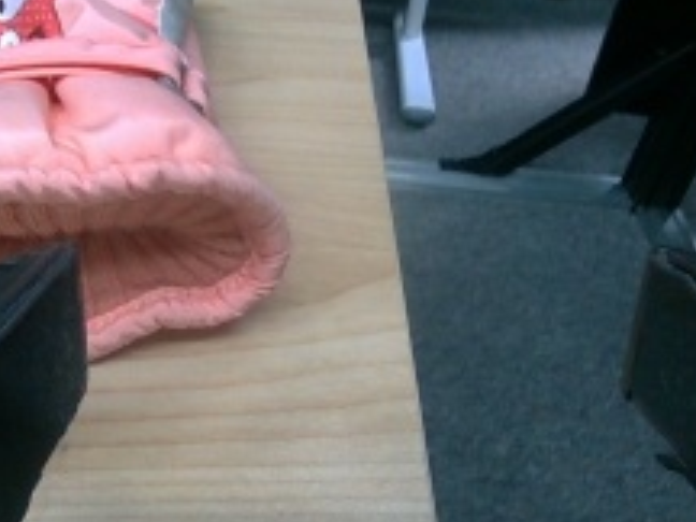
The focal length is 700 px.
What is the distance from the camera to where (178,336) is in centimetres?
16.3

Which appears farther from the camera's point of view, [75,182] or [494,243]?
[494,243]

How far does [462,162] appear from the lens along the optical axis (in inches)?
50.78

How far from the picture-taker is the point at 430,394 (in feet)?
3.044

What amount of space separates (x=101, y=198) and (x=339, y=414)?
6.9 cm

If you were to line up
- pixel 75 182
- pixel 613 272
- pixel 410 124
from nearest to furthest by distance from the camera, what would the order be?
pixel 75 182 → pixel 613 272 → pixel 410 124

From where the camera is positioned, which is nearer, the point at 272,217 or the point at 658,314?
the point at 658,314

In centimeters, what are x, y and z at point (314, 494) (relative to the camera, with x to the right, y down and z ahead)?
(-0.7, 4.6, 13.9)

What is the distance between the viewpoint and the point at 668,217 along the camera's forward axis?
1.279m

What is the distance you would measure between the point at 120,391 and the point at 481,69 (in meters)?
1.622

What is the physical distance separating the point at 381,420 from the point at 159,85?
0.289 ft

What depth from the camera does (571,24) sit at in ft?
6.351

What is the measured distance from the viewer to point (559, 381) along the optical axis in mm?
972

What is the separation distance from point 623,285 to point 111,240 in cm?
110.8

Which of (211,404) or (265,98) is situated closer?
(211,404)

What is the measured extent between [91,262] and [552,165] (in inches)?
51.18

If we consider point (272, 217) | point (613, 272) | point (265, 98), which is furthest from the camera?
point (613, 272)

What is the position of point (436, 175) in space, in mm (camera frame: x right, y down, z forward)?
(156, -154, 1278)

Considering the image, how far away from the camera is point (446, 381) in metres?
0.946

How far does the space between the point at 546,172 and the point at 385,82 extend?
431 millimetres

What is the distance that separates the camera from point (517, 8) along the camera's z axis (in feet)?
6.511

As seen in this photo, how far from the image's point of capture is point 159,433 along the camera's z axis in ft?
0.470

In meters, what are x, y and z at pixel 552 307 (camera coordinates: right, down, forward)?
(0.303, 0.070, 1.080)
